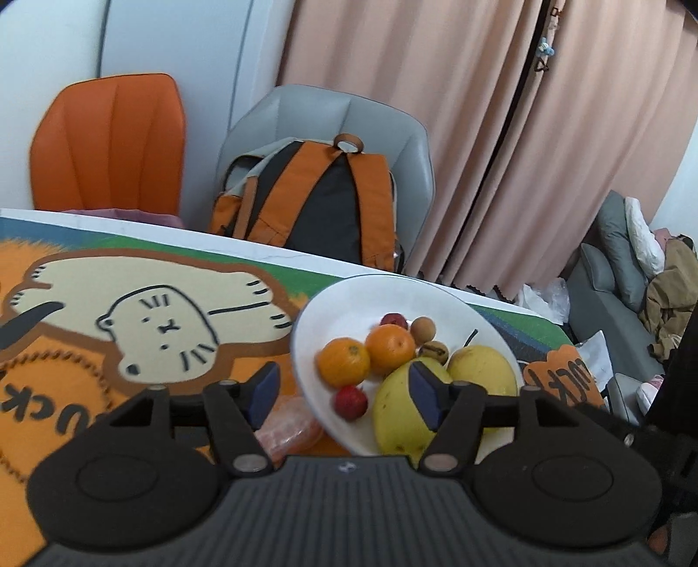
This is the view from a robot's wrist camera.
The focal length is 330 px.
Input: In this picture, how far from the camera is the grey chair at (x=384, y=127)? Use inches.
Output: About 25.7 in
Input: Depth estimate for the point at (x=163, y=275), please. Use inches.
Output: About 11.8 in
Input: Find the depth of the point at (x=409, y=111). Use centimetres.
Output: About 118.8 cm
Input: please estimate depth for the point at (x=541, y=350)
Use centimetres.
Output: About 36.2 cm
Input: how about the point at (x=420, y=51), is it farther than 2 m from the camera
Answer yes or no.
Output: No
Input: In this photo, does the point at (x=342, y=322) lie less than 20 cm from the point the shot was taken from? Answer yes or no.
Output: No
